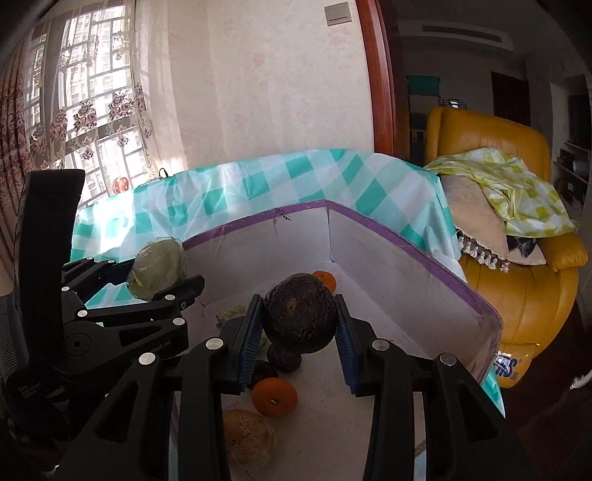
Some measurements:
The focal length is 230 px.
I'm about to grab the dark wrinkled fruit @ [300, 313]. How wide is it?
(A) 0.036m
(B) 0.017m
A
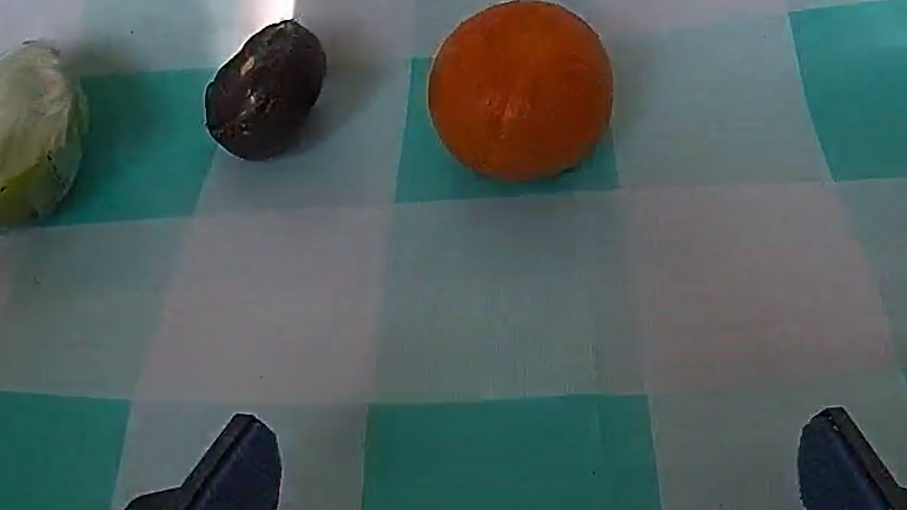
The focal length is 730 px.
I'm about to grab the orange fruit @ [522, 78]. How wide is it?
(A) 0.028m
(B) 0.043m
B
